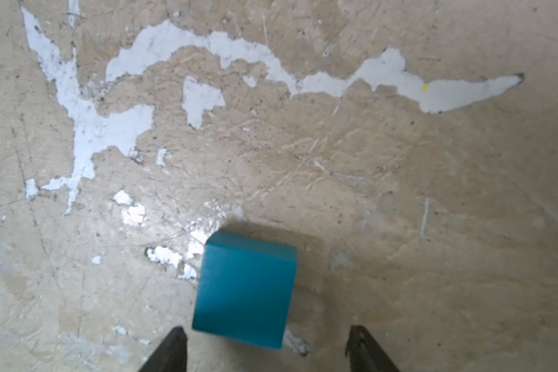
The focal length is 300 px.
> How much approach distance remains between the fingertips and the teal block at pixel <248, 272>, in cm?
1.0
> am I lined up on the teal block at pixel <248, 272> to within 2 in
yes
